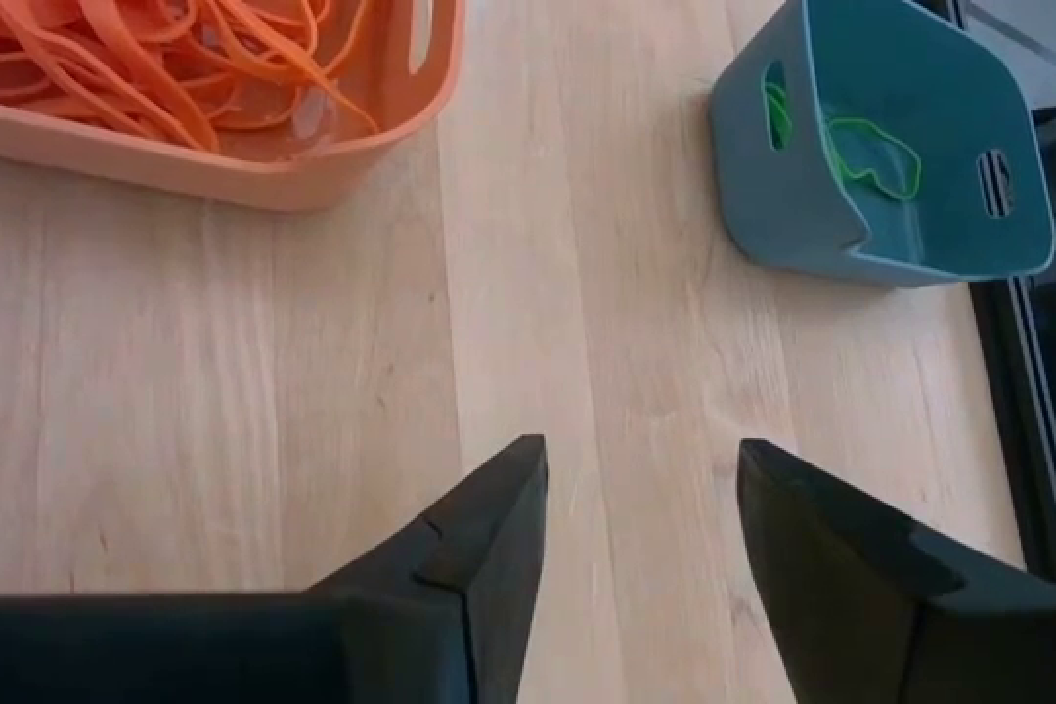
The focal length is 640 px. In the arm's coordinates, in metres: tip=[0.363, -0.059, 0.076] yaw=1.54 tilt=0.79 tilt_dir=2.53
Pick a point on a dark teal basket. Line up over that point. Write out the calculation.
Dark teal basket: at (896, 135)
Where the gripper would land: (477, 493)
Error right in the picture ≈ 0.208 m
Error up in the picture ≈ 0.184 m
Picture right, in the arm's axes = (cos(yaw), sin(yaw)) = (cos(1.54), sin(1.54)) = (0.031, 1.000)
Picture up, in the arm's axes = (-sin(yaw), cos(yaw)) = (-1.000, 0.031)
Move = error right * picture right + error up * picture up = 0.208 * (0.031, 1.000) + 0.184 * (-1.000, 0.031) = (-0.178, 0.214) m
New position = tip + move = (0.363, -0.059) + (-0.178, 0.214) = (0.185, 0.155) m
Length of the move = sqrt((-0.178)^2 + 0.214^2) = 0.278 m
Lined up to begin with (within 0.02 m)? 0.278 >= 0.02, so no
